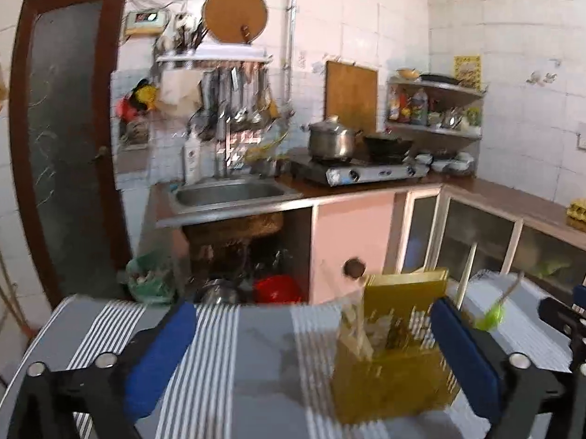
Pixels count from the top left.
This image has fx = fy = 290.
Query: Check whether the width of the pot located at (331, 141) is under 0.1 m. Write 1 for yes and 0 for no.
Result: 0
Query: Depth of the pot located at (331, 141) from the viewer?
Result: 1.35 m
